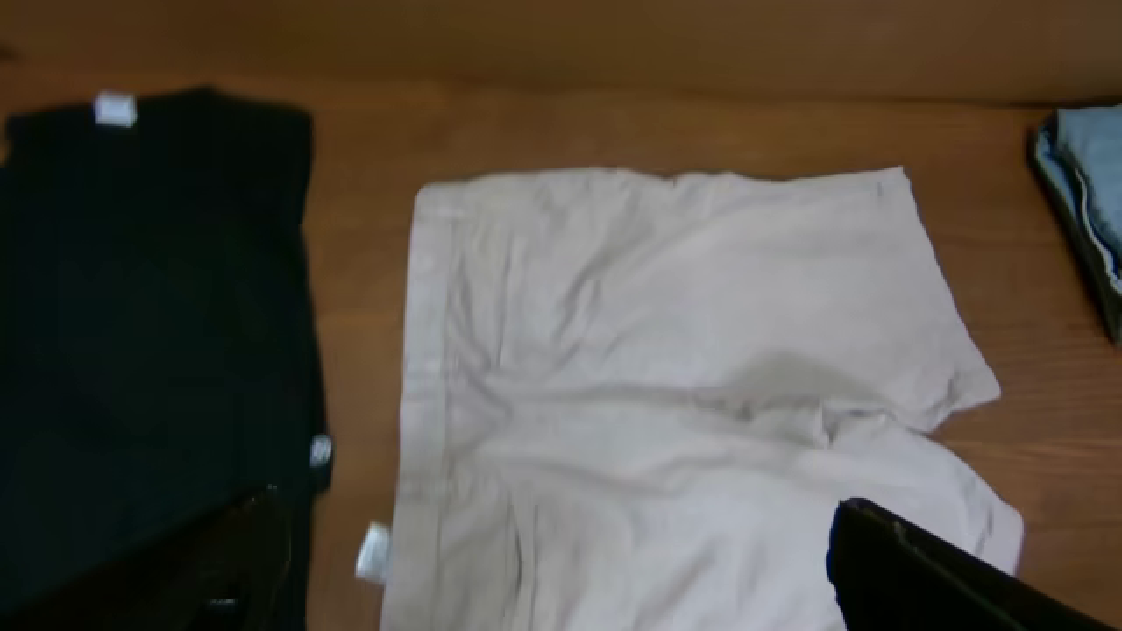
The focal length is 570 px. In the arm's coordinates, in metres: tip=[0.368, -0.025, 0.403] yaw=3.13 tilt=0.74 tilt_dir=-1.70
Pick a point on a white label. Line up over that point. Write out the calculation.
White label: at (372, 567)
Spot straight below the gripper: (509, 488)
Offset right in the image ≈ -0.111 m
Offset up in the image ≈ -0.064 m
Image right, in the arm's axes = (cos(yaw), sin(yaw)) = (cos(3.13), sin(3.13)) = (-1.000, 0.012)
Image up, in the arm's axes = (-sin(yaw), cos(yaw)) = (-0.012, -1.000)
Move = offset right * image right + offset up * image up = -0.111 * (-1.000, 0.012) + (-0.064) * (-0.012, -1.000) = (0.112, 0.063) m
Target = tip + move = (0.368, -0.025) + (0.112, 0.063) = (0.480, 0.038) m
Distance to move = sqrt(0.112^2 + 0.063^2) = 0.129 m
Lined up to begin with (within 0.02 m)? 0.129 >= 0.02, so no
